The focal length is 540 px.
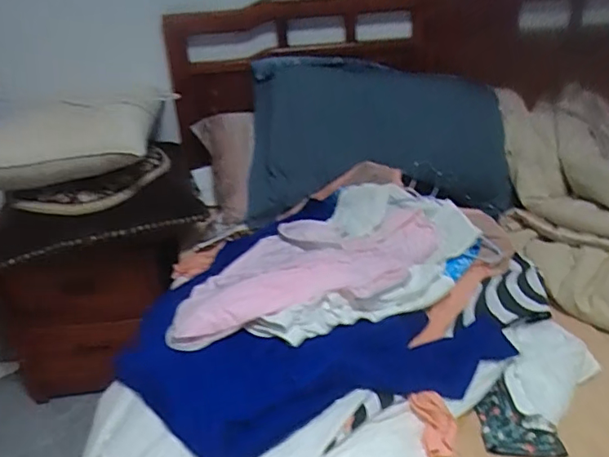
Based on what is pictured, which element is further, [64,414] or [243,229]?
[64,414]

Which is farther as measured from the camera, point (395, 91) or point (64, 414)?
point (64, 414)

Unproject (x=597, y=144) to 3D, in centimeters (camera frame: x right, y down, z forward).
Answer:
(77.8, -22.4, 141.9)

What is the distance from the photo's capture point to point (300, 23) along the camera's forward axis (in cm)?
143.8

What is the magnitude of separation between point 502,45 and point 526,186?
43.3 cm

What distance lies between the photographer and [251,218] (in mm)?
1345

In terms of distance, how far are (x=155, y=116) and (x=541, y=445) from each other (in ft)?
3.982

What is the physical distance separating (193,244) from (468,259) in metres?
0.672

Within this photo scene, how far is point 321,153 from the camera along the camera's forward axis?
4.308ft

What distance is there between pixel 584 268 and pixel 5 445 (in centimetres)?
160.6

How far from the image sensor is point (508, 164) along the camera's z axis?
4.534 feet

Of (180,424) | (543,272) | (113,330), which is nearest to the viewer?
(180,424)

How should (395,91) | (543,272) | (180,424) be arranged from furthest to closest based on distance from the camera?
(395,91) > (543,272) > (180,424)

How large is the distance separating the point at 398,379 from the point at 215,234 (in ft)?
2.086

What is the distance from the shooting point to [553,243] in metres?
1.207

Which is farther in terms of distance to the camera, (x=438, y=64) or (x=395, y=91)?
(x=438, y=64)

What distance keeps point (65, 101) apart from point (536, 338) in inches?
48.33

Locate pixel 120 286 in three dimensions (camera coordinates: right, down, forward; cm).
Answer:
(-49.5, 15.7, 144.0)

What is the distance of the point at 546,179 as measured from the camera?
138.3cm

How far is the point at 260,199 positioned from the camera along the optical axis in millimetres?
1320

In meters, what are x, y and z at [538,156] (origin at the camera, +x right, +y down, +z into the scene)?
(0.613, -0.189, 1.403)

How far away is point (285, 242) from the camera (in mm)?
1185

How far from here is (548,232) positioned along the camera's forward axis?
1.231m
